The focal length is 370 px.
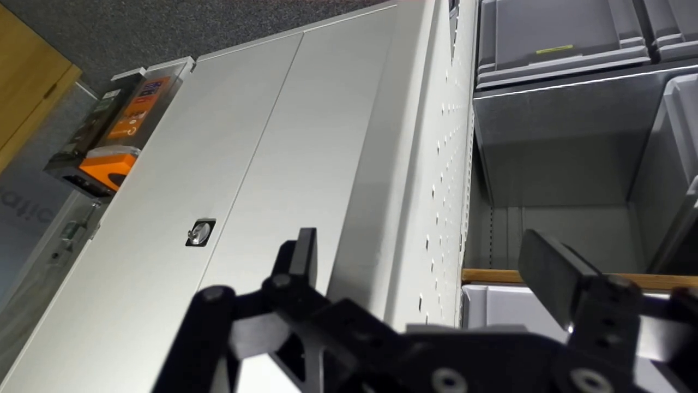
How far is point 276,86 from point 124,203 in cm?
74.1

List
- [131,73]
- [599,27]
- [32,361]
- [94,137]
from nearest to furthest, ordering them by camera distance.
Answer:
[599,27], [32,361], [94,137], [131,73]

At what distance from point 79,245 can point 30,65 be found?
1002mm

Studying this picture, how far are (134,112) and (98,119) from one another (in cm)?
26.9

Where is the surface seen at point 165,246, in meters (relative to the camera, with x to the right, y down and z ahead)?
(-0.568, 0.163, 1.192)

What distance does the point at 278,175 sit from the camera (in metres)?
1.146

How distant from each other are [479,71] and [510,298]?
27.18 inches

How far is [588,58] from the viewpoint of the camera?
96.3cm

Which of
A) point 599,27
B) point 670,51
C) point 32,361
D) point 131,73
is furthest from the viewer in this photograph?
point 131,73

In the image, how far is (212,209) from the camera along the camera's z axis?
119.3cm

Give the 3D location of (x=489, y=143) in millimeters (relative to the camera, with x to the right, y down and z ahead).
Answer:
(459, -164, 1174)

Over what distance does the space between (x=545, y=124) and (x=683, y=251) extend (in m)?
0.443

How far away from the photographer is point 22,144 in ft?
6.360

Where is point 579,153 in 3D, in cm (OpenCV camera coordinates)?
(71.5, -13.0, 112.8)

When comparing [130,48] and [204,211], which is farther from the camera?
[130,48]

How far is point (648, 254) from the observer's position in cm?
109.1

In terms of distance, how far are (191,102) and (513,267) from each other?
4.890 feet

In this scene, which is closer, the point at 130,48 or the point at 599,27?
the point at 599,27

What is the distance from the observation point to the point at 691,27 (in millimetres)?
907

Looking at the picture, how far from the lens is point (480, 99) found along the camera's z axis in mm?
1038

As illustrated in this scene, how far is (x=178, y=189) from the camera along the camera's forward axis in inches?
52.70

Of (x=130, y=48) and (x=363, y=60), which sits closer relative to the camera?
(x=363, y=60)

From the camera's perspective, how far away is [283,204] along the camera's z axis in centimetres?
106.8
